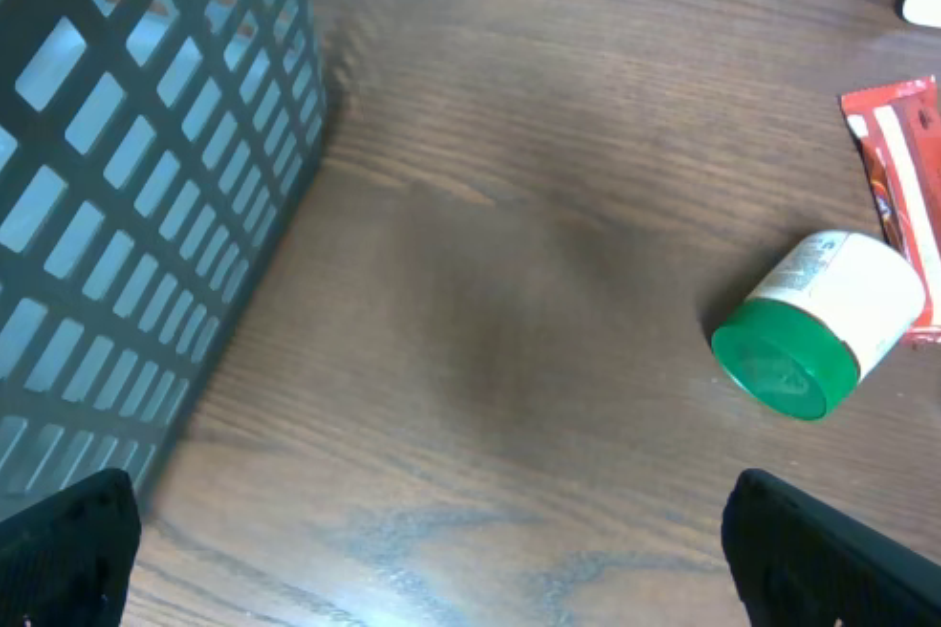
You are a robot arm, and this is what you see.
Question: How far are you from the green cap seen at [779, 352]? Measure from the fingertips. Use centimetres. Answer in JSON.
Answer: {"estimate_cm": 26.9}

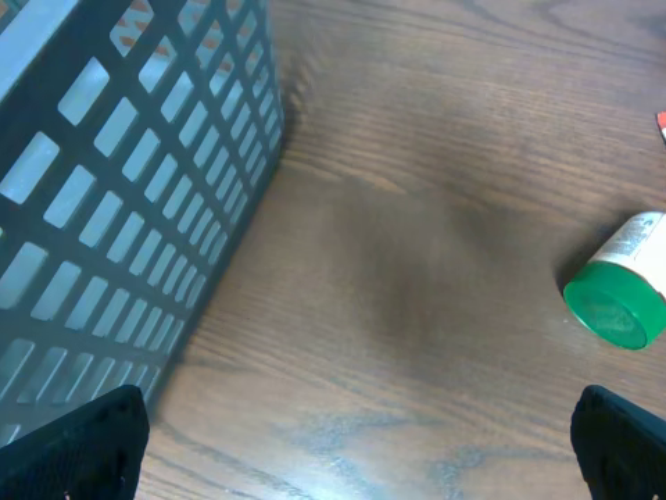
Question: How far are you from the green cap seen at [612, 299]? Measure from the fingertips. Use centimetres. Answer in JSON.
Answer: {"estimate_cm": 26.9}

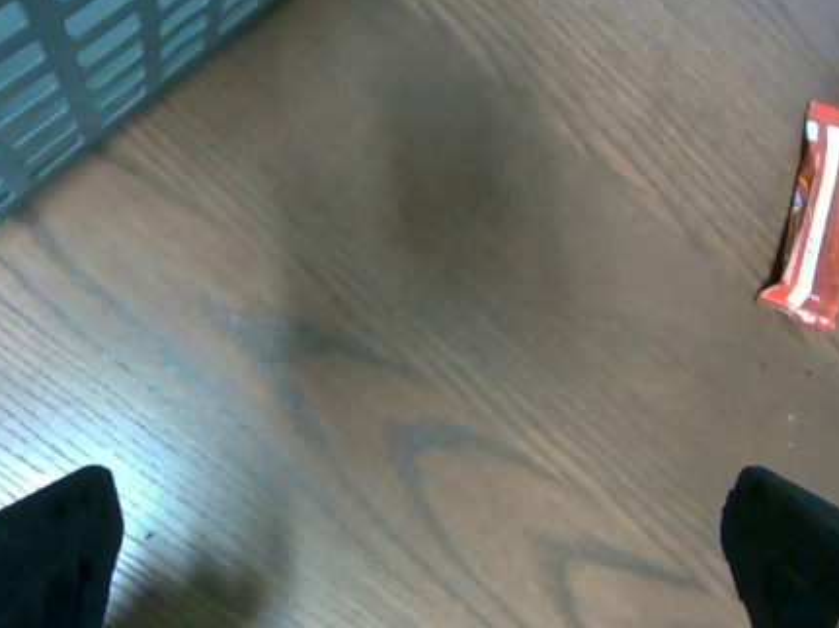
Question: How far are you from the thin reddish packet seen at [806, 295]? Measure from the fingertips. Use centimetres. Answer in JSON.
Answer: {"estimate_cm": 43.9}

